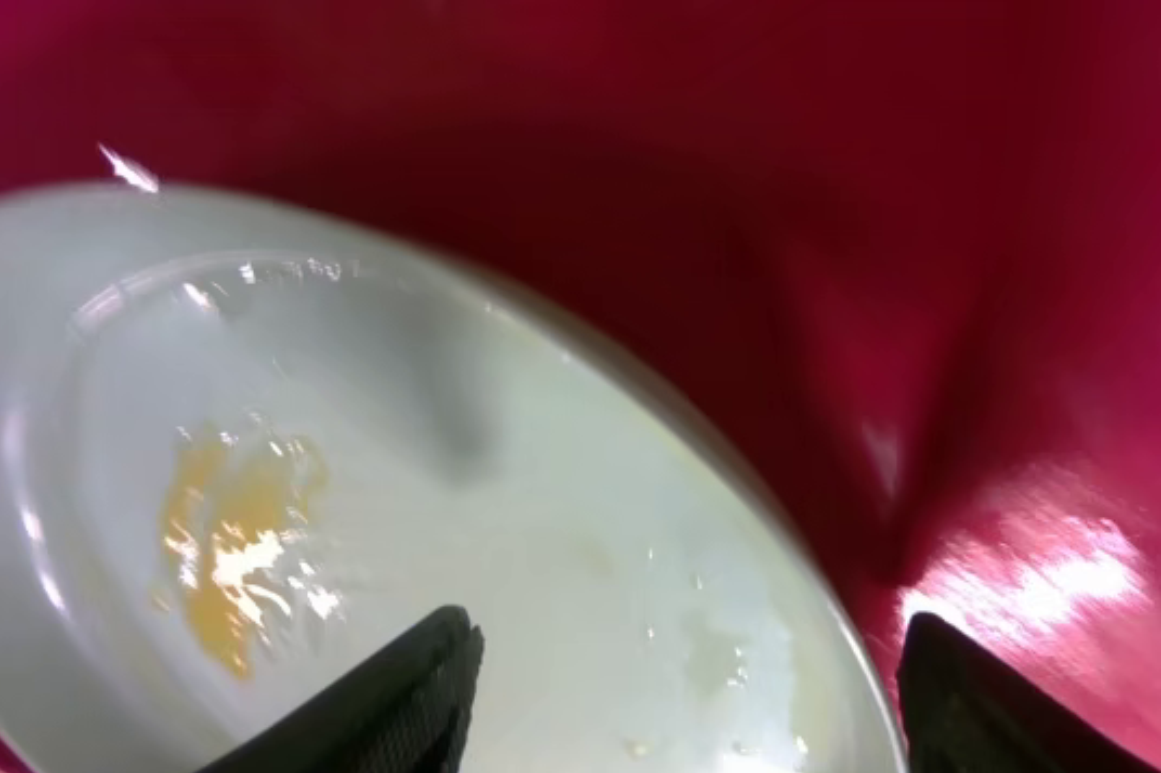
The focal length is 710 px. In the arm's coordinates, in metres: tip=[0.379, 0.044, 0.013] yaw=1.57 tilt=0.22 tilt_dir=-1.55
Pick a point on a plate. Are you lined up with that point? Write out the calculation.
Plate: at (429, 434)
Where the gripper would land: (709, 554)
Error right in the image ≈ -0.048 m
Error up in the image ≈ 0.015 m
Image right, in the arm's axes = (cos(yaw), sin(yaw)) = (cos(1.57), sin(1.57)) = (0.001, 1.000)
Image up, in the arm's axes = (-sin(yaw), cos(yaw)) = (-1.000, 0.001)
Move = error right × image right + error up × image up = -0.048 × (0.001, 1.000) + 0.015 × (-1.000, 0.001) = (-0.015, -0.048) m
Target = tip + move = (0.379, 0.044) + (-0.015, -0.048) = (0.364, -0.004) m
Distance to move = √((-0.015)² + (-0.048)²) = 0.050 m
Lined up (within 0.02 m)? 0.050 ≥ 0.02, so no
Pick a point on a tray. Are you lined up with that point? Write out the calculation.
Tray: at (1123, 258)
Where the gripper would land: (709, 554)
Error right in the image ≈ 0.049 m
Error up in the image ≈ 0.050 m
Image right, in the arm's axes = (cos(yaw), sin(yaw)) = (cos(1.57), sin(1.57)) = (0.001, 1.000)
Image up, in the arm's axes = (-sin(yaw), cos(yaw)) = (-1.000, 0.001)
Move = error right × image right + error up × image up = 0.049 × (0.001, 1.000) + 0.050 × (-1.000, 0.001) = (-0.050, 0.049) m
Target = tip + move = (0.379, 0.044) + (-0.050, 0.049) = (0.329, 0.093) m
Distance to move = √((-0.050)² + 0.049²) = 0.070 m
Lined up (within 0.02 m)? 0.070 ≥ 0.02, so no
